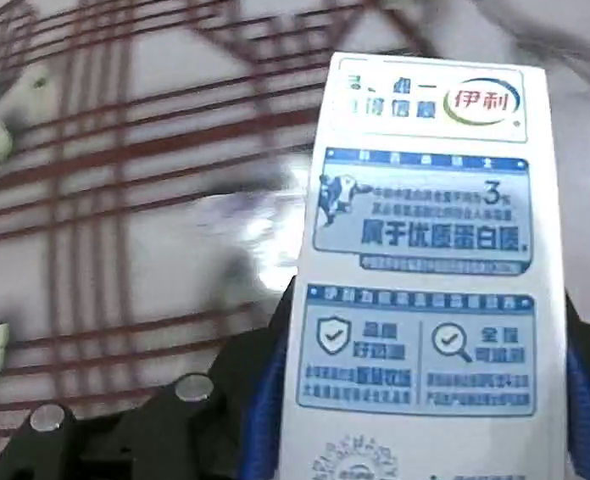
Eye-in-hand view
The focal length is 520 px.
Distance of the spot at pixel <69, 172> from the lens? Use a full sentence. The depth of the spot at pixel <69, 172> is 11.4 in.
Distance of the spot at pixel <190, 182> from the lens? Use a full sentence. The depth of the spot at pixel <190, 182> is 10.9 in.
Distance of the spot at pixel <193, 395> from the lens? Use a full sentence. The depth of the spot at pixel <193, 395> is 3.3 in.
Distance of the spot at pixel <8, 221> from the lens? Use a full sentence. The depth of the spot at pixel <8, 221> is 11.0 in.
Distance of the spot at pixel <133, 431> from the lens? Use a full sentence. The depth of the spot at pixel <133, 431> is 3.3 in.
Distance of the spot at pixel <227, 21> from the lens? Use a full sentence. The depth of the spot at pixel <227, 21> is 13.0 in.
